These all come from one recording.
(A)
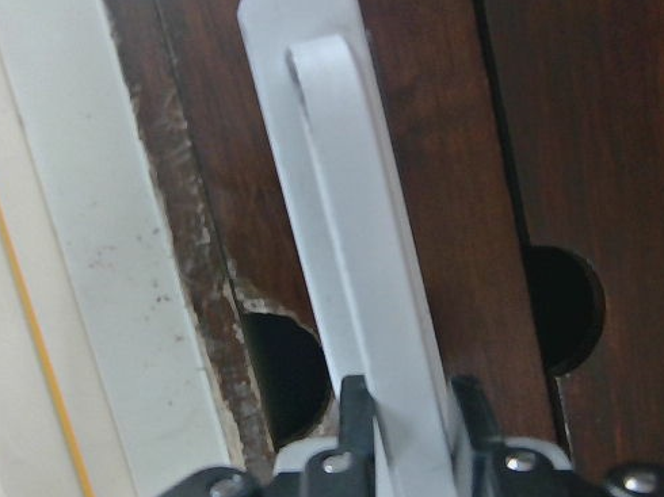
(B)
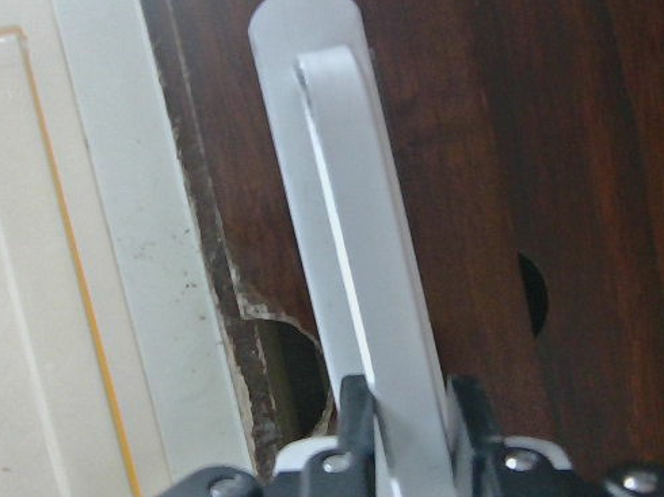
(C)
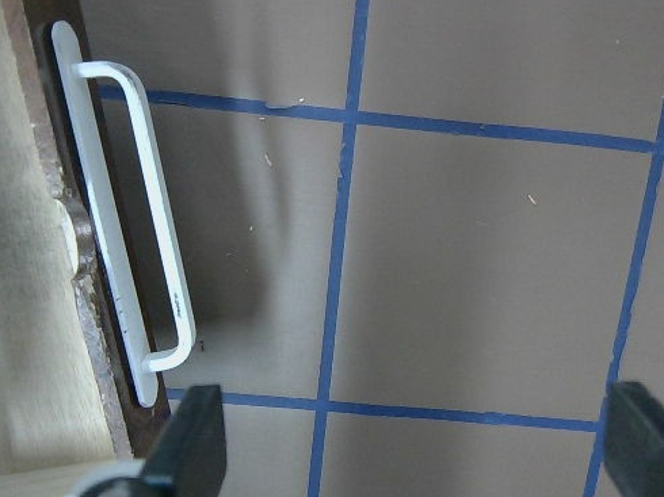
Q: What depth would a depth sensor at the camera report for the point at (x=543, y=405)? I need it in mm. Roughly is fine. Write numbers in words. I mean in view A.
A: One hundred eighty-one millimetres
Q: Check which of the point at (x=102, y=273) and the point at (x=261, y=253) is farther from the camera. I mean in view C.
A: The point at (x=261, y=253)
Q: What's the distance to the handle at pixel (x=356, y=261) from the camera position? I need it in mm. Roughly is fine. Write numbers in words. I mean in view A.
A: One hundred thirty-nine millimetres
